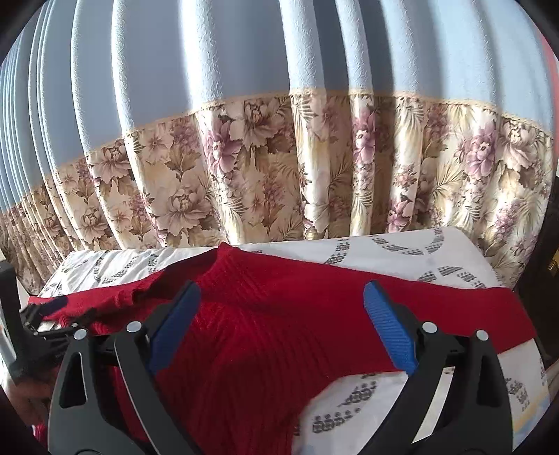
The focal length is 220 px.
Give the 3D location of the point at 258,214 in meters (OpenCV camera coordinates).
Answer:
(-0.055, -0.026, 0.546)

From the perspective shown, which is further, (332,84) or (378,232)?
(378,232)

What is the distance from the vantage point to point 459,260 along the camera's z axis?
0.26 metres

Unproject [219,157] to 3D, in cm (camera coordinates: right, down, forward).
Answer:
(-12.6, -14.0, 42.6)

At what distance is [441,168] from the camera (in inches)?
16.57

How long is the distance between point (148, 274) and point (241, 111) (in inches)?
14.61

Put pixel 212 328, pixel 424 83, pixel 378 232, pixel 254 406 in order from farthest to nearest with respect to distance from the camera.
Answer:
pixel 378 232 > pixel 424 83 > pixel 212 328 > pixel 254 406

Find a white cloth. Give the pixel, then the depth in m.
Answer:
(391, 252), 0.311 m

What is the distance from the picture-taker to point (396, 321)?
3.03 inches

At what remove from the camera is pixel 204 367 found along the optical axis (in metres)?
0.17

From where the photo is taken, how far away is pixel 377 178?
460 millimetres

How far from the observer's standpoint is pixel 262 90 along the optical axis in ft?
1.41

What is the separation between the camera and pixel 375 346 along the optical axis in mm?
182

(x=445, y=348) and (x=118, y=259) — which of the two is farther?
(x=118, y=259)

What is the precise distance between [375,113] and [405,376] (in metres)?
0.44

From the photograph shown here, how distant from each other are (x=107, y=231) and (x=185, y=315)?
0.88m

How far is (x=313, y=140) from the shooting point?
15.62 inches

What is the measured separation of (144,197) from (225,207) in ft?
0.77
